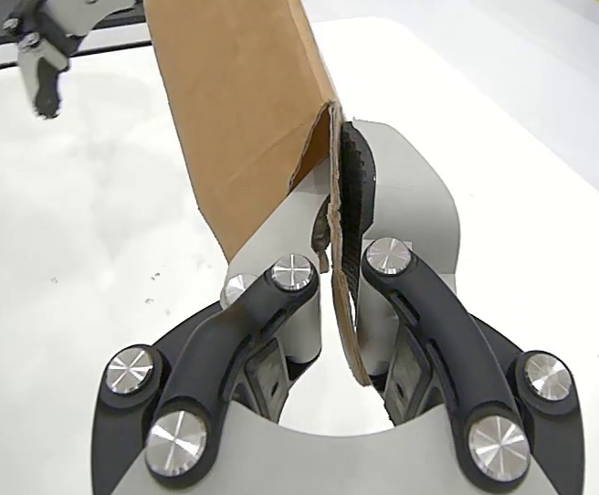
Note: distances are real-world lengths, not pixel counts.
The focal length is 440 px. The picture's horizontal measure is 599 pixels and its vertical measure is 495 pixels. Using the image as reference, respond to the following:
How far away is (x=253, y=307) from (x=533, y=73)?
7.093 feet

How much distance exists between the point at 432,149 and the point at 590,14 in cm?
259.6

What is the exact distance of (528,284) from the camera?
37.3 centimetres

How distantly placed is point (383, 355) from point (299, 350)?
0.017 metres

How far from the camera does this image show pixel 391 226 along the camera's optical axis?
93 millimetres

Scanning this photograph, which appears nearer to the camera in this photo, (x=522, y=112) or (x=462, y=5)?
(x=522, y=112)

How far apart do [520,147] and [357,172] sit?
1.459ft

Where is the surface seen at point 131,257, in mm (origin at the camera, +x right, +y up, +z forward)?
(-141, -8, 385)

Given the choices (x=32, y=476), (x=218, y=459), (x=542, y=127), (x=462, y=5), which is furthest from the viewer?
(x=462, y=5)

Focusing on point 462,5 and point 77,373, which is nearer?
point 77,373

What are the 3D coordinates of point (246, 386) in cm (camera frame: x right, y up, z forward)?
(-1.0, -2.3, 8.1)

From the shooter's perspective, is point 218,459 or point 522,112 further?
point 522,112

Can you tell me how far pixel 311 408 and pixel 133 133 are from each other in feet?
1.075

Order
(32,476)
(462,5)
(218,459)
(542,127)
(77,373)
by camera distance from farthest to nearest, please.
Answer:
(462,5) > (542,127) > (77,373) > (32,476) > (218,459)

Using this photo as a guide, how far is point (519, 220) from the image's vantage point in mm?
413

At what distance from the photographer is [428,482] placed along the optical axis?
0.211 feet

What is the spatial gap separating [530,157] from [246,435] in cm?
48.6

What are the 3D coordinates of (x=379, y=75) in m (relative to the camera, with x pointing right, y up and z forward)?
(0.092, 0.218, 0.548)

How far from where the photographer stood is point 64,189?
426mm

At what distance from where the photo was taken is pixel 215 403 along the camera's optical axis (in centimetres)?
7.1

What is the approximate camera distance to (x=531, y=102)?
1.687m

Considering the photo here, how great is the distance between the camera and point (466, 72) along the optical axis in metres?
1.805

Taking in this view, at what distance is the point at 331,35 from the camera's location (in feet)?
1.977
